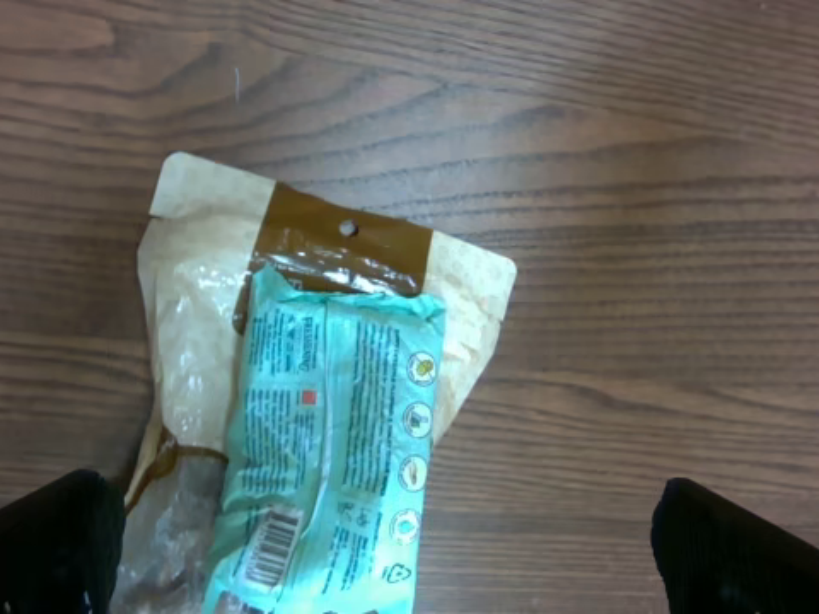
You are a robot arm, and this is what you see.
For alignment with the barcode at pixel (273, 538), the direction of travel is left.
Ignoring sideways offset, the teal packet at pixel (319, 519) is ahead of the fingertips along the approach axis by eight centimetres.
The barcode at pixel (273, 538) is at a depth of twenty centimetres.
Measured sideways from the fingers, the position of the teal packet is two centimetres left.
